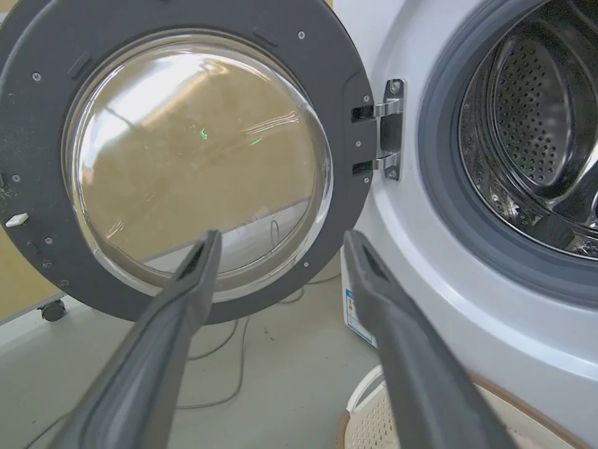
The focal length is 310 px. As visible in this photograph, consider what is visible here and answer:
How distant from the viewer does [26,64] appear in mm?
257

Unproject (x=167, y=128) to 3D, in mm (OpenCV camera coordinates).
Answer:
(-140, -103, 315)

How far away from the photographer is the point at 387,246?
517 millimetres

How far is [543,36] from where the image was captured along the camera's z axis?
569 millimetres

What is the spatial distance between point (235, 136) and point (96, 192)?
16.5 cm

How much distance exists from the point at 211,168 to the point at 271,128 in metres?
0.08

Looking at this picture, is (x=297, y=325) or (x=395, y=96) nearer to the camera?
(x=395, y=96)

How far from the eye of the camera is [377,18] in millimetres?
383

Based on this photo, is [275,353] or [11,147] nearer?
[11,147]

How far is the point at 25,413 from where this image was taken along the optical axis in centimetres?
59.1

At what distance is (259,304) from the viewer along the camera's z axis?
1.526 feet

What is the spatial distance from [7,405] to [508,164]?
123.8cm

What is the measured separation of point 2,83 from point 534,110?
0.85 m

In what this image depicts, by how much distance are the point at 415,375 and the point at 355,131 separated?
1.238 feet

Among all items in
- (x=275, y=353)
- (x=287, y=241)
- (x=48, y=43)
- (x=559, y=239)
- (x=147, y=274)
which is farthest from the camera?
(x=275, y=353)

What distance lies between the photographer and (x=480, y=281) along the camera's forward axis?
42.9cm

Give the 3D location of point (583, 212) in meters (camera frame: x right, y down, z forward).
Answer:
(0.563, -0.023, 0.622)

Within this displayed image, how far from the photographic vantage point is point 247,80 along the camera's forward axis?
322 mm

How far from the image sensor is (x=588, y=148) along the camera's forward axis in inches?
22.71

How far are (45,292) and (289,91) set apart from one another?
36.67 inches

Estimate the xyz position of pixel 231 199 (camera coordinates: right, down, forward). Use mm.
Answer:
(-83, -30, 367)

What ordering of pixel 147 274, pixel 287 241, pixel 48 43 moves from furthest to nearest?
pixel 287 241
pixel 147 274
pixel 48 43
